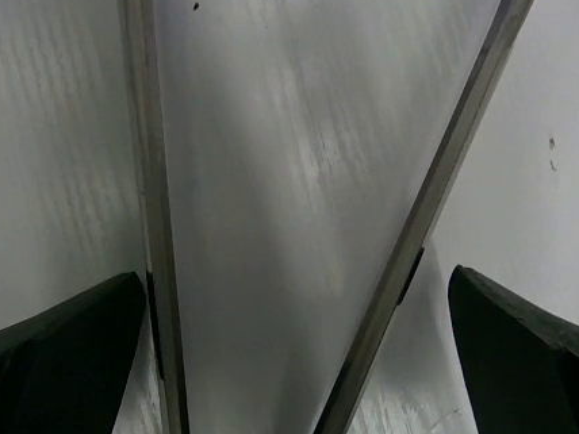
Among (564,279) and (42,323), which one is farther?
(564,279)

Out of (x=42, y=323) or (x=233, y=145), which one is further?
(x=233, y=145)

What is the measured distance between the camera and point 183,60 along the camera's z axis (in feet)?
0.50

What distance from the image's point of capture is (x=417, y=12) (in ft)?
0.51

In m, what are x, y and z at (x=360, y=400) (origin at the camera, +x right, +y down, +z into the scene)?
(0.021, 0.055, 0.161)

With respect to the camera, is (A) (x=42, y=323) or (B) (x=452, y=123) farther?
(B) (x=452, y=123)

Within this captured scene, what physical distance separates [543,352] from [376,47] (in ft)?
0.33

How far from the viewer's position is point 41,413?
0.10 meters

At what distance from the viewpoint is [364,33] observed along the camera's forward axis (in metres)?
0.15

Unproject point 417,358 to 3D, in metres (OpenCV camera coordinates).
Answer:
(0.039, 0.043, 0.161)

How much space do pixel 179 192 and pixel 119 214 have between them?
1.8cm

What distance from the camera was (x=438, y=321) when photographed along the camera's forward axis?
16.1cm

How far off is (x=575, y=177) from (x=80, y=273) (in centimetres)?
15.0

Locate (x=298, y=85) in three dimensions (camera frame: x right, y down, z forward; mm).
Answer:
(3, -38, 154)

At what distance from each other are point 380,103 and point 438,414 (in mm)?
96

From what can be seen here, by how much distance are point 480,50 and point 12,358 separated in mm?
143

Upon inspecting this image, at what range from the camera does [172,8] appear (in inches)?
5.91

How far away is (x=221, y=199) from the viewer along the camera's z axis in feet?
0.51

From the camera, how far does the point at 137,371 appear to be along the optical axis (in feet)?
0.51

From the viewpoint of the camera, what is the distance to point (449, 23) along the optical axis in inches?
6.13

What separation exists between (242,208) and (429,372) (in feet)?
0.25
